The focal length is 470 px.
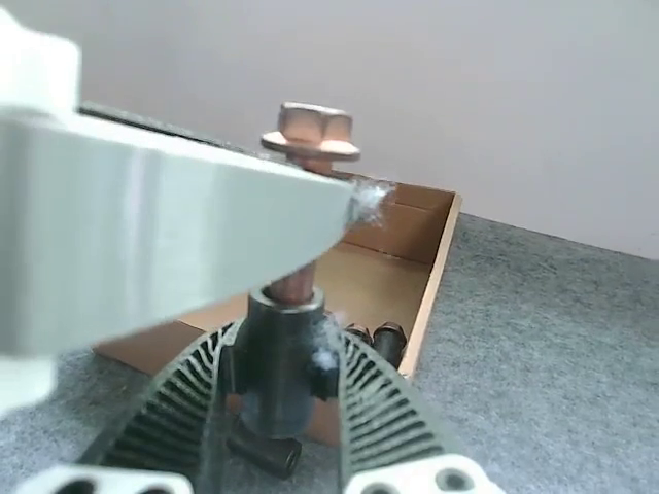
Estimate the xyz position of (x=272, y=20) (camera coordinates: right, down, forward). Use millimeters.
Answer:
(-47, -204, 437)

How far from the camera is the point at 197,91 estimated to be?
20.08 inches

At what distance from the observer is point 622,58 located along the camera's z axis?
1.132 feet

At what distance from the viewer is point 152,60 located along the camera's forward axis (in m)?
0.514

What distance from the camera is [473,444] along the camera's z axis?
0.807 ft

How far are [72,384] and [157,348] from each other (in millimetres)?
64

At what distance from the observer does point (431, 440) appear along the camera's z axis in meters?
0.082

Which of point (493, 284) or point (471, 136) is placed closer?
point (493, 284)

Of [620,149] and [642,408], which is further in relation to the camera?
[620,149]

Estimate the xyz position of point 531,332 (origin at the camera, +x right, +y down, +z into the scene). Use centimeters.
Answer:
(14.2, 6.4, 31.9)

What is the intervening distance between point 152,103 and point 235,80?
0.122 m

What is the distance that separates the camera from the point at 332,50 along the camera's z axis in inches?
16.91

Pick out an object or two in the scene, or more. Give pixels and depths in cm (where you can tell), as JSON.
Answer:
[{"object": "box wall", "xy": [432, 270]}, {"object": "short dark sleeve", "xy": [265, 453], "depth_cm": 22.8}]

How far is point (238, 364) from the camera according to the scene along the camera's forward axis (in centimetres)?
11.3

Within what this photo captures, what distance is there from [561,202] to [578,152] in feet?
0.149

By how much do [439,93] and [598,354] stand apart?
0.789 feet

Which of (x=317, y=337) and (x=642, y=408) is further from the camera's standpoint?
(x=642, y=408)

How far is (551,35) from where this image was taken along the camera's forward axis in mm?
357
